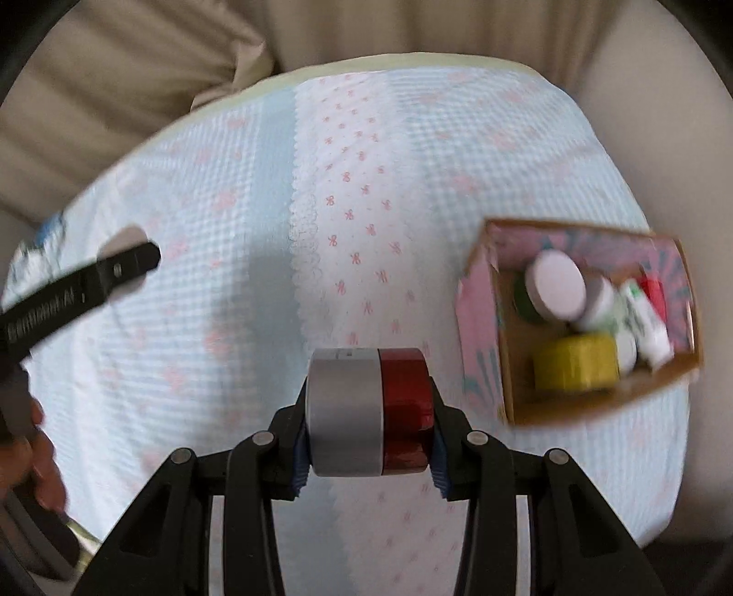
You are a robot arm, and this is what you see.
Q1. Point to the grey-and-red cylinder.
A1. (370,411)

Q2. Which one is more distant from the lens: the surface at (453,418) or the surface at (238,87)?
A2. the surface at (238,87)

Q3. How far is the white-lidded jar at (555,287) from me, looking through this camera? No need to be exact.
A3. approximately 234 mm

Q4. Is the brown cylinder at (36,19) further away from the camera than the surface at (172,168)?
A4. not visible

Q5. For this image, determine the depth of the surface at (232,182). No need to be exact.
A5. approximately 378 mm

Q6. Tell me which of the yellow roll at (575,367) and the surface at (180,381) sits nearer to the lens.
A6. the yellow roll at (575,367)

